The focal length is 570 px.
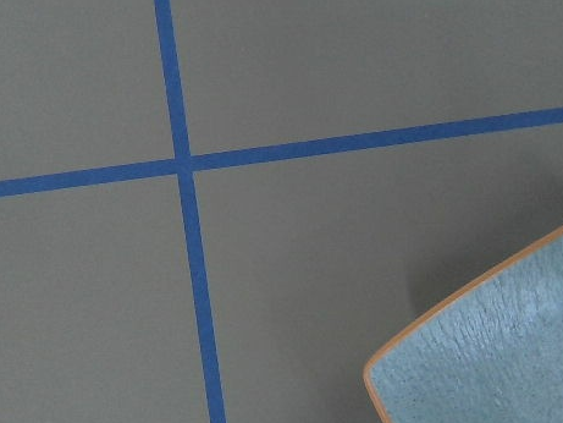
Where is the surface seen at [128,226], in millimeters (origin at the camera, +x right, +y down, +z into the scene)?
(-97, 10, 362)

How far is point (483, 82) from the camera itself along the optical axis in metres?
0.371

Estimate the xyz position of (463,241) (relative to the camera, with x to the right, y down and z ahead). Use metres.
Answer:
(0.118, 0.019, 0.365)

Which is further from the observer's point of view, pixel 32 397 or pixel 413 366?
pixel 32 397

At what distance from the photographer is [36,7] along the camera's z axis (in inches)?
14.46

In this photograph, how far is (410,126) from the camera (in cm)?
36.9

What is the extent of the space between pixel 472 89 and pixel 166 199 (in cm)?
21.0

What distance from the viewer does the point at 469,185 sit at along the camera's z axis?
1.205 ft

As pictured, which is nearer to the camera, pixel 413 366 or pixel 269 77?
pixel 413 366

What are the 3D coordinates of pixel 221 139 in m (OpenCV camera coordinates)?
(-0.038, -0.046, 0.366)

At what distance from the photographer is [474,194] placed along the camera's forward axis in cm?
36.7

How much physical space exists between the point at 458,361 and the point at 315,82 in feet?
0.629

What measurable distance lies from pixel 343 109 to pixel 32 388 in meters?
0.266

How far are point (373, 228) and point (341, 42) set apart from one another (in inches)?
4.79

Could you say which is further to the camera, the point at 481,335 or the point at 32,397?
the point at 32,397

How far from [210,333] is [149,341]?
0.128 ft

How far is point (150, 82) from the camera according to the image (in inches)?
14.43

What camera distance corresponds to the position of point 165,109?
0.366m

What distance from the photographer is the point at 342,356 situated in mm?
361

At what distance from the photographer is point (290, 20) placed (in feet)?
1.216

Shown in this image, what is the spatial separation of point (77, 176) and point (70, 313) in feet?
0.285
